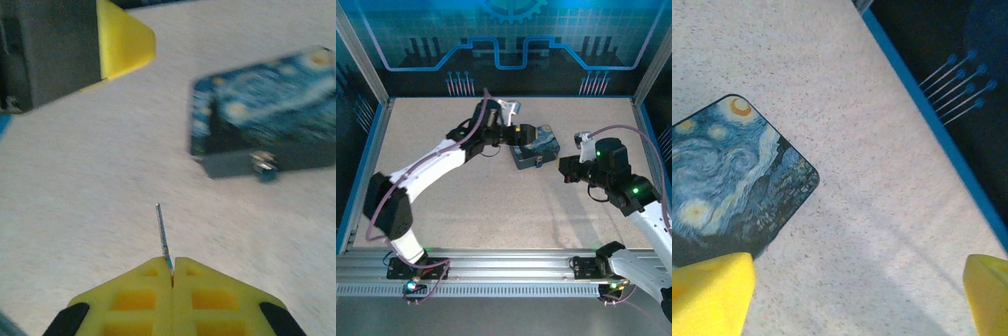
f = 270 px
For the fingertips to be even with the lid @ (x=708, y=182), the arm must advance 5 in.
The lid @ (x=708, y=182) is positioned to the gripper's left.
